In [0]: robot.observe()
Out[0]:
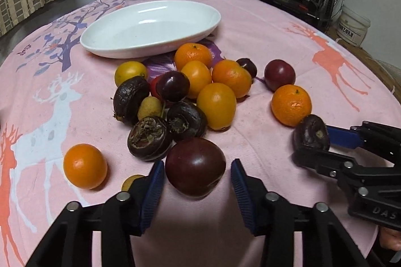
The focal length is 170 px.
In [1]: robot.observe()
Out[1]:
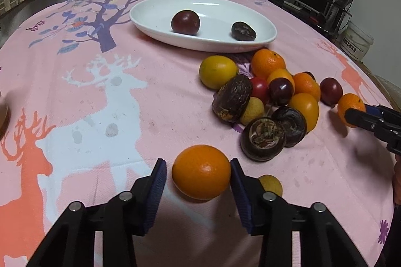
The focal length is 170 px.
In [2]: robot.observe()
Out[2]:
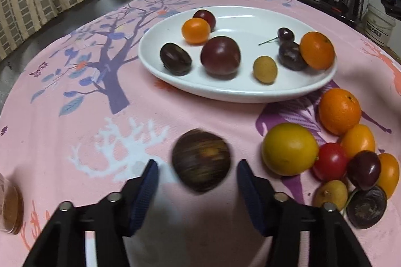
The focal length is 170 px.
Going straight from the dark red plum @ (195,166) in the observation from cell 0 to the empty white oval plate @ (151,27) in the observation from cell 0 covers 29.7 centimeters.
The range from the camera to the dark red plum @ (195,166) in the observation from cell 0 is 10.5 centimeters.
